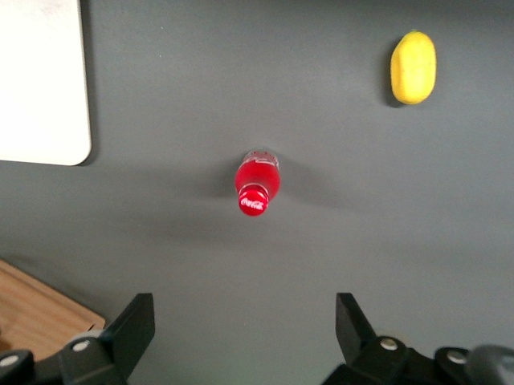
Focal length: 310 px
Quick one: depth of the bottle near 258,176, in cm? 30.9 centimeters
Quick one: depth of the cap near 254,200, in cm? 27.9 centimeters
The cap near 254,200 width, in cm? 2.7 centimeters
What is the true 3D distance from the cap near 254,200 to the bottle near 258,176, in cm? 3.8 centimeters
